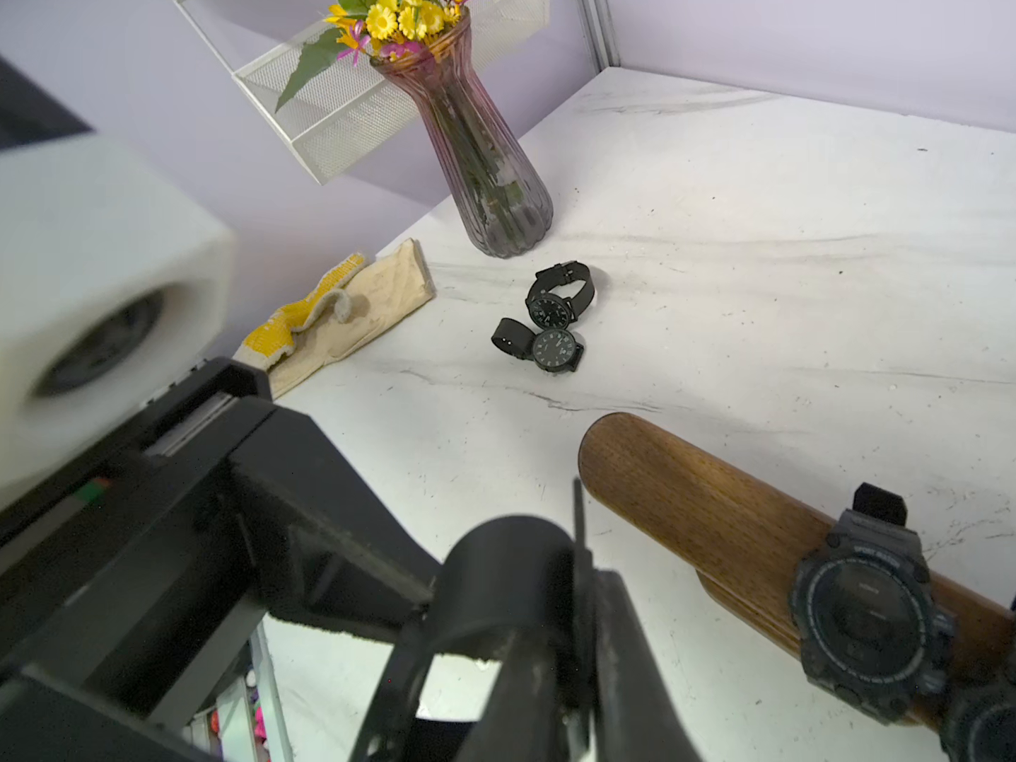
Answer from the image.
Input: Suppose the brown wooden stand near (724, 521) moved straight down the image without any sideways drift. Would it end up in the left half of the frame?
Output: no
Input: Would it be wrong to say the black watch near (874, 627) is in the right half of the picture?
Output: no
